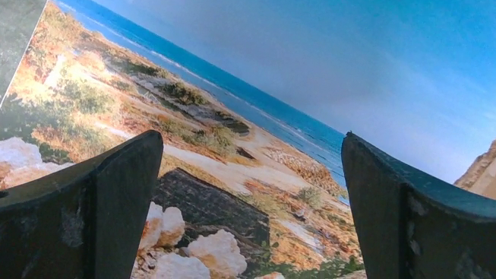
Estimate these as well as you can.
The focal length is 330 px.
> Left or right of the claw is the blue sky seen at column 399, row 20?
Right
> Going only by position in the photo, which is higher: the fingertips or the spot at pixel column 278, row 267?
The fingertips
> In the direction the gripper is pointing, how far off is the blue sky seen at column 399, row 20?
About 3.1 inches
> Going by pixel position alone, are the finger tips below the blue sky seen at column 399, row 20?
Yes
